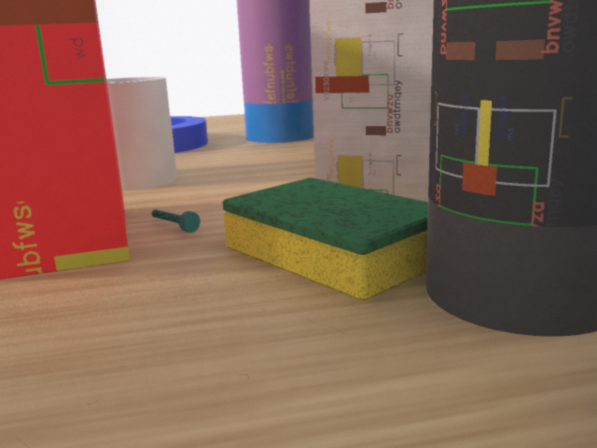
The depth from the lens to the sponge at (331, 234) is 24cm.
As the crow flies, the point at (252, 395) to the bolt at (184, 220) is 16cm.
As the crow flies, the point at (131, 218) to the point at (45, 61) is 13cm.
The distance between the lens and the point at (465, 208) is 20cm.
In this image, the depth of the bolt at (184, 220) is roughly 32cm.
